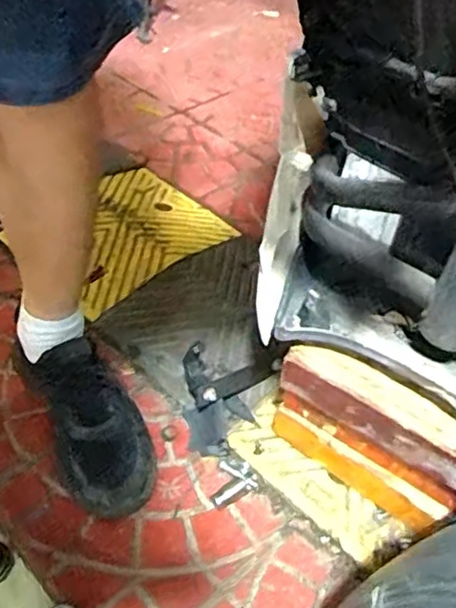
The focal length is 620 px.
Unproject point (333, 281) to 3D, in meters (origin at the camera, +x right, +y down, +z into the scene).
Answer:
(0.110, -0.023, 0.661)

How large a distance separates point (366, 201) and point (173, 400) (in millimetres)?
343

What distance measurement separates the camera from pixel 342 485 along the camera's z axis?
67.5 centimetres

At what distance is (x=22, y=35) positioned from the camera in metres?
0.438

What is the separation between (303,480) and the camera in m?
0.679

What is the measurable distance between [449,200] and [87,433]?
0.417 m

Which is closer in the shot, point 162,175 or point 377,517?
point 377,517

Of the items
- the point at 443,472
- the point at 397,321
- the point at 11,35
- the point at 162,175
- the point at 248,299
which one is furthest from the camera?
the point at 162,175

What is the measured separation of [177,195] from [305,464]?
0.529 meters

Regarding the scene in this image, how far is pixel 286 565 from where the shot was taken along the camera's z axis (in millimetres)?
633

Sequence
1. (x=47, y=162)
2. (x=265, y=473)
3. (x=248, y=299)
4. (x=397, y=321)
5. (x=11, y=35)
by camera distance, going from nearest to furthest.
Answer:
(x=11, y=35)
(x=47, y=162)
(x=397, y=321)
(x=265, y=473)
(x=248, y=299)

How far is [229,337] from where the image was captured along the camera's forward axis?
0.813m

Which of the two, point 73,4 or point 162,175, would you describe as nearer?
point 73,4

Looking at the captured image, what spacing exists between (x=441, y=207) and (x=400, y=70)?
108 mm

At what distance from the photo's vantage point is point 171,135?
1202mm

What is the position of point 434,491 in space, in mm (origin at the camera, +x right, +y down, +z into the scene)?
(198, 180, 599)

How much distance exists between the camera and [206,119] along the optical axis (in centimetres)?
125.0

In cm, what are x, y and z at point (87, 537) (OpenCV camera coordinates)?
(-14.3, 23.7, 61.7)

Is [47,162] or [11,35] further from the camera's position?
[47,162]

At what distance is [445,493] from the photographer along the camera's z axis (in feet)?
1.940

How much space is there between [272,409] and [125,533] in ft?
0.761

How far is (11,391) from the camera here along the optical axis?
2.471 feet

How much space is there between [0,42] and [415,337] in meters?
0.436
